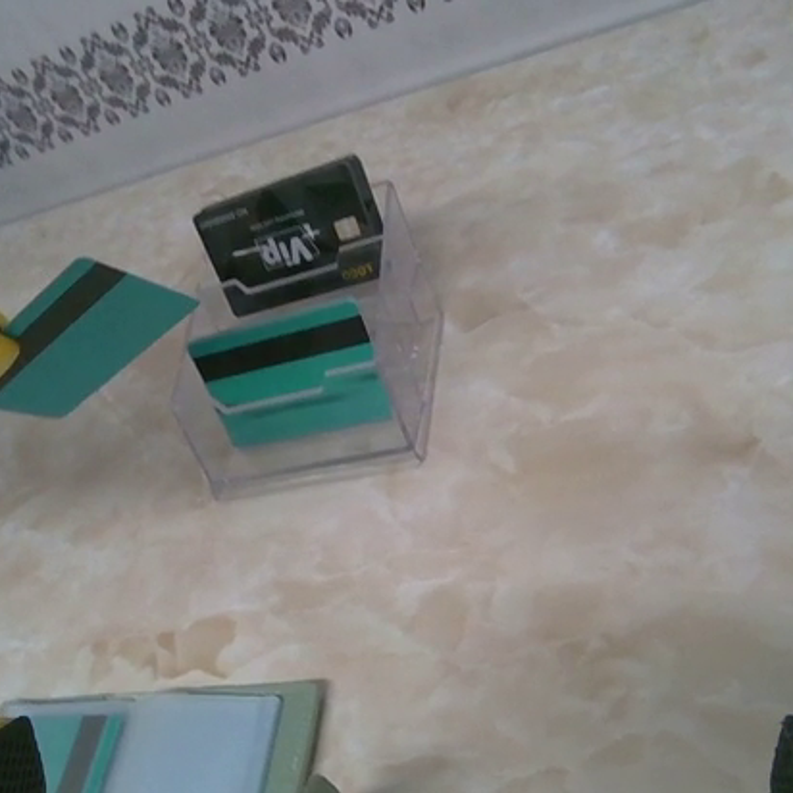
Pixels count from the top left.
**A curtain is lowered over the photo from its top edge. Which of the black VIP card @ (291, 239) or the teal credit card @ (299, 376) gets covered first?**
The black VIP card.

**Would the black VIP card @ (291, 239) have a bigger row number than the teal credit card @ (299, 376) in an image array where row 0 is the top?**
No.

